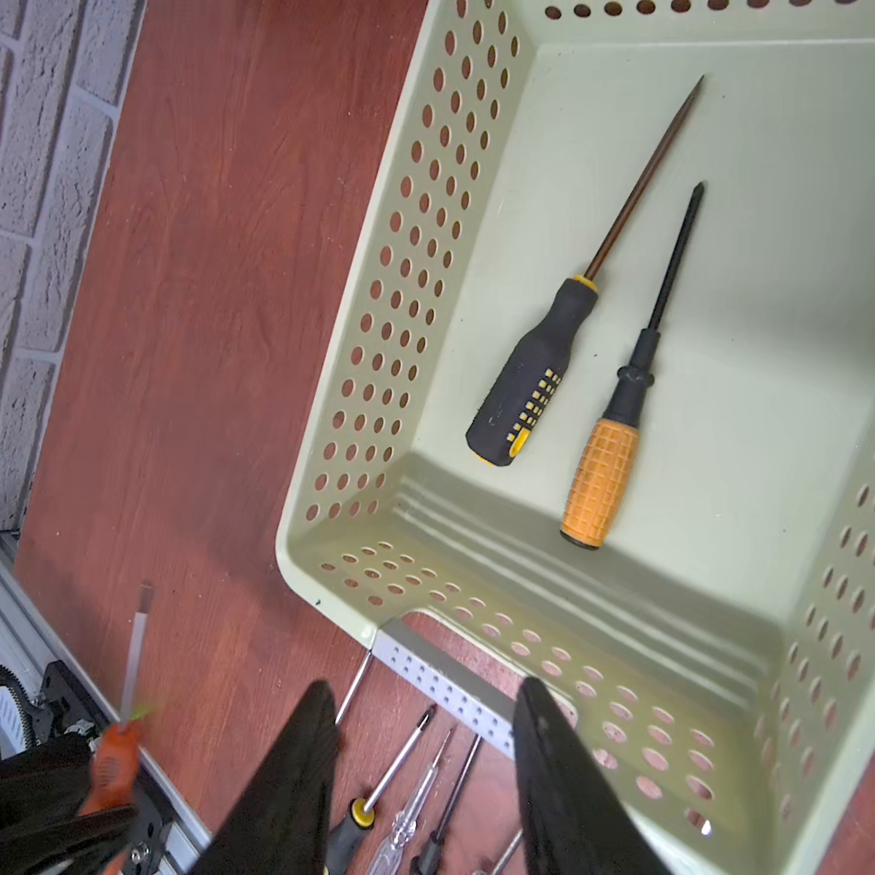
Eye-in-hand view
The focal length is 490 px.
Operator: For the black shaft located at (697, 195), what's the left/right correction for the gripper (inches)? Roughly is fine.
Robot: right 5
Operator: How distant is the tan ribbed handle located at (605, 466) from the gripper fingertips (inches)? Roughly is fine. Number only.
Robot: 6
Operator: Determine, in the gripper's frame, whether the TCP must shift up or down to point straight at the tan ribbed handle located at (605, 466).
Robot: down
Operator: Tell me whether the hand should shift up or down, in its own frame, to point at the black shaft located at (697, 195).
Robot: up
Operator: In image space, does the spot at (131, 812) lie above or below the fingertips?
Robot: Below
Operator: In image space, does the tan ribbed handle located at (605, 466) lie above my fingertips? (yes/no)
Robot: Yes
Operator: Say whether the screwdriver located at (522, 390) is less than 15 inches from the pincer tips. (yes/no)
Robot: Yes
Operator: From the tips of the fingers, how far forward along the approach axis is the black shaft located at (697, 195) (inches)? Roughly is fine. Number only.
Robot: 7
